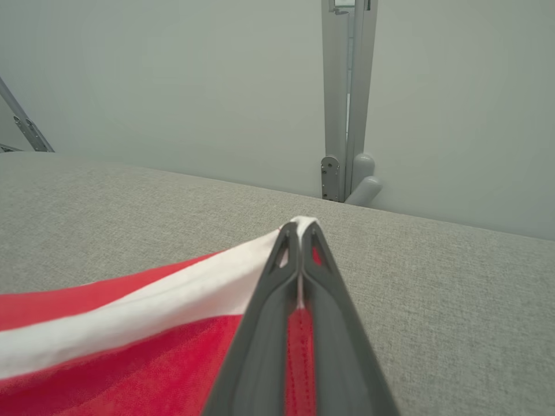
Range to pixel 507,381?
14.5 centimetres

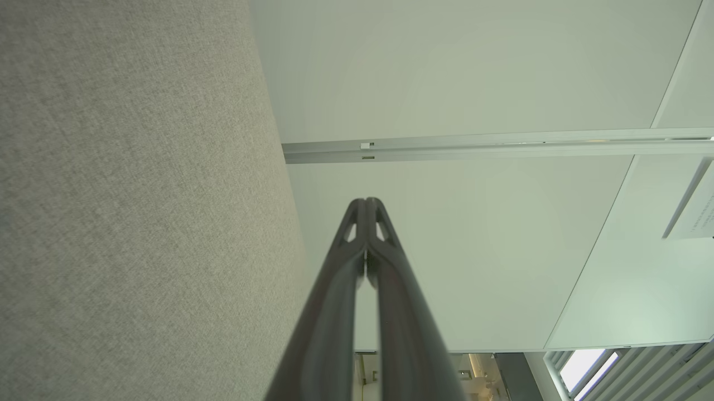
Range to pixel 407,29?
57.6 centimetres

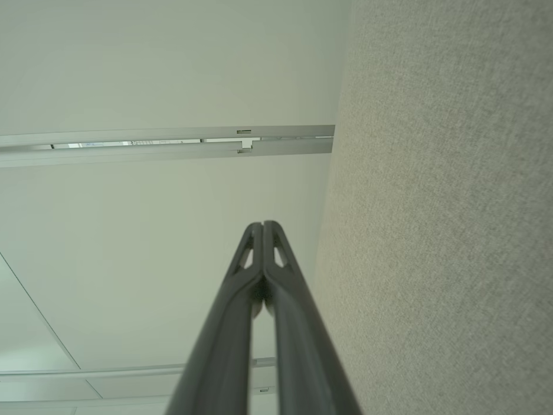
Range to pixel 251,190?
78.9 centimetres

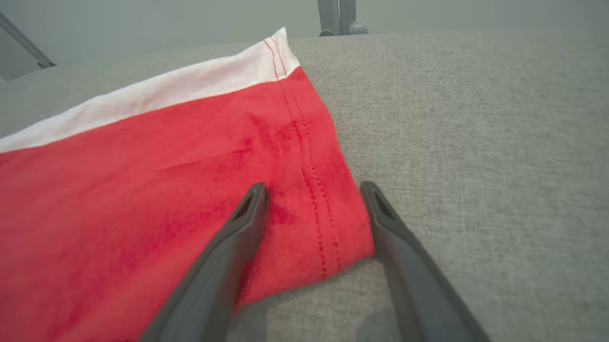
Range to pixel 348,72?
16.8 centimetres

